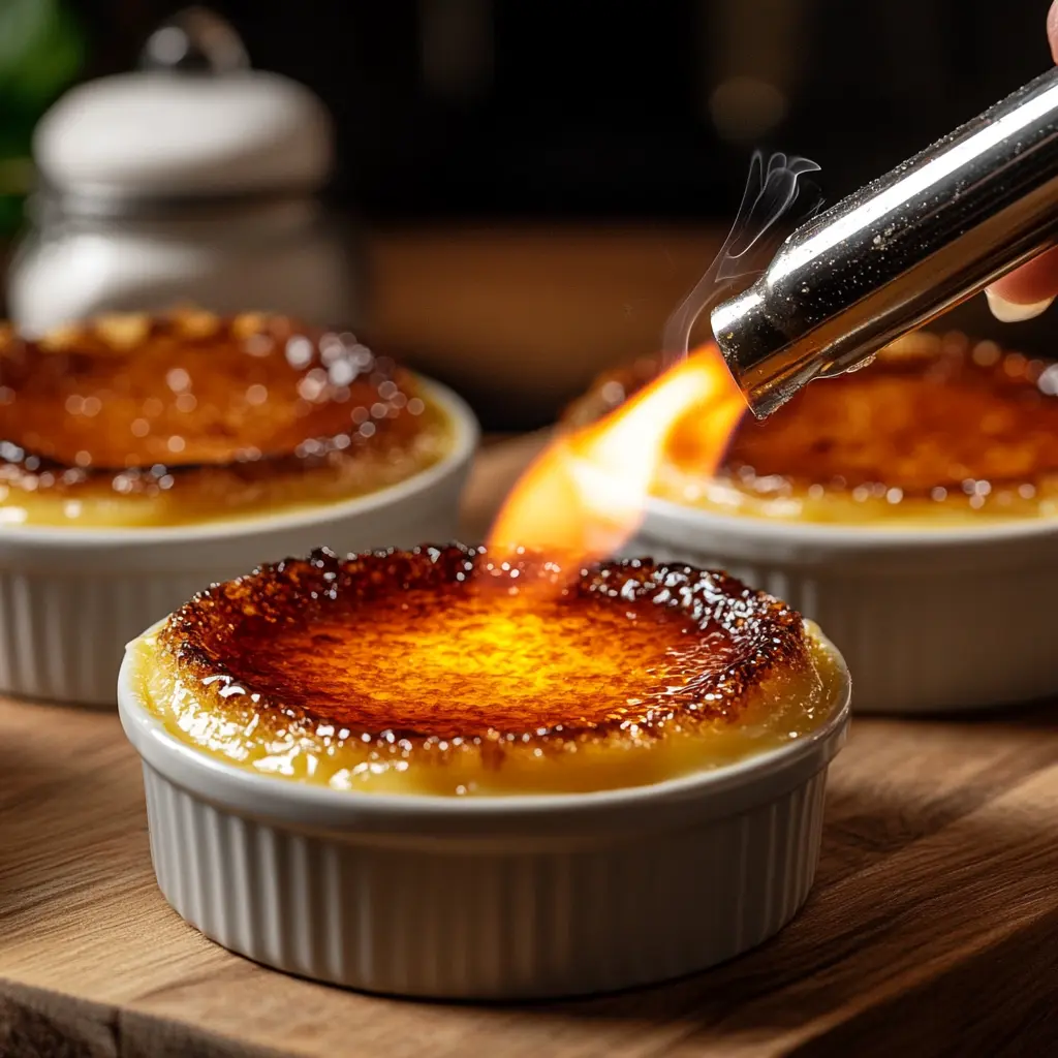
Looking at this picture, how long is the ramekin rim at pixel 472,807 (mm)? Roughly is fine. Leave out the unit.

92

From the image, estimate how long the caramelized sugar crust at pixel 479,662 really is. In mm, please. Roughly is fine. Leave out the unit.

96

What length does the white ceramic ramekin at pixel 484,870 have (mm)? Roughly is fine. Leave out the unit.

87

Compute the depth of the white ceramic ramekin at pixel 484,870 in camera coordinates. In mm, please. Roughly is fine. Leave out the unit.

354

